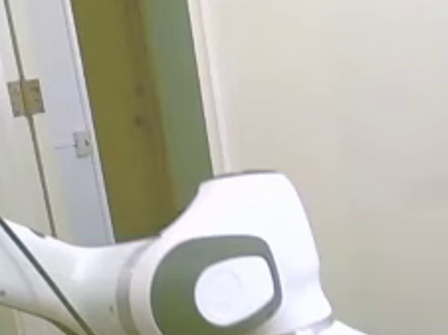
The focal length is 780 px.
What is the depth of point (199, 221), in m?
0.585
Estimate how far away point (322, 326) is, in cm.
62.9
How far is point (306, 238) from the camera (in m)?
0.629
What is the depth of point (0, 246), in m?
0.576
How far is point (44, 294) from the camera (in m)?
0.604
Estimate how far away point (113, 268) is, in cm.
59.7
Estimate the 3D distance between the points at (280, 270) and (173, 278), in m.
0.100
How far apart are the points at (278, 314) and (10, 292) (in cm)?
20.3
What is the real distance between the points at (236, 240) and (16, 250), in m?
0.166
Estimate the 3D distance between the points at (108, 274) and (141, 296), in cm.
6.1
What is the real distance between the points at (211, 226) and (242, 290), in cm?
5.5
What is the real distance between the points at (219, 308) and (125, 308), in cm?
7.0
